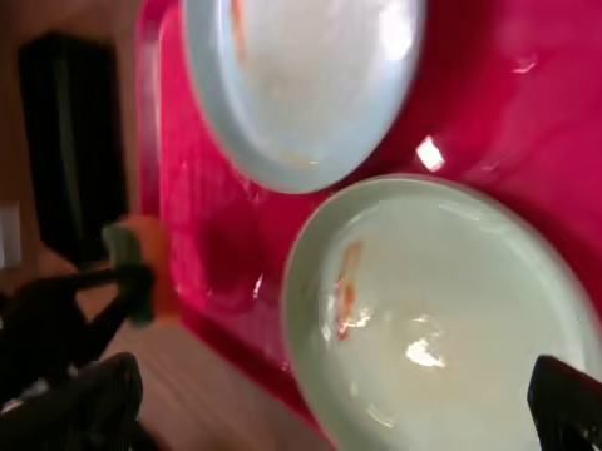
Would you say the spot at pixel (107, 386) or the spot at pixel (300, 139) is farther from the camera? Reply in plain English. the spot at pixel (300, 139)
Camera-to-spot at pixel (187, 168) range? [inches] Reply in plain English. The camera is 14.6 inches from the spot at pixel (187, 168).
Is it the spot at pixel (213, 206) or the spot at pixel (432, 259) that's farther from the camera? Reply in plain English. The spot at pixel (213, 206) is the farther one.
Say the depth of the spot at pixel (370, 259). [inches] Reply in plain English. It's 9.4 inches away.
From the spot at pixel (213, 206), how far is the spot at pixel (361, 343)? [inches] Reply in plain English. 6.8 inches
What's the spatial distance between the spot at pixel (432, 259) and the spot at pixel (370, 259)? [inches] Reply in plain English. Looks like 1.6 inches.
If I drew a straight line from the spot at pixel (300, 139) to the spot at pixel (187, 168), how long would it be? [inches] Reply in plain English. Roughly 5.8 inches.
So how far away from us is the spot at pixel (361, 343) in this picture? [inches] Reply in plain English. Approximately 10.0 inches.
